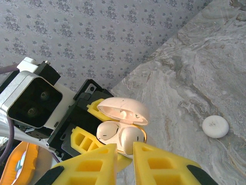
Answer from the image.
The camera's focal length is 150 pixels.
Q: How far in the gripper's pointing direction does the small white disc at pixel (215,126) lie beyond the fingertips?
A: 18.1 cm.
Q: Check: the small white disc at pixel (215,126) lies to the left of the end effector? (yes/no)
A: No.
